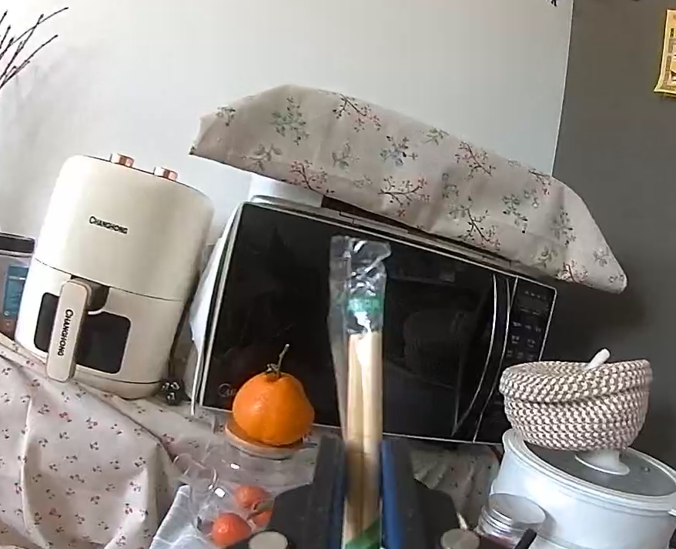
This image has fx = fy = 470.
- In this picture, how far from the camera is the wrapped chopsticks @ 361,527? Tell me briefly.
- 10.4 centimetres from the camera.
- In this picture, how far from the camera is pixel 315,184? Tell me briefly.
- 49.6 centimetres from the camera.
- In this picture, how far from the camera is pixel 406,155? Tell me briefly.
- 53.8 centimetres from the camera.
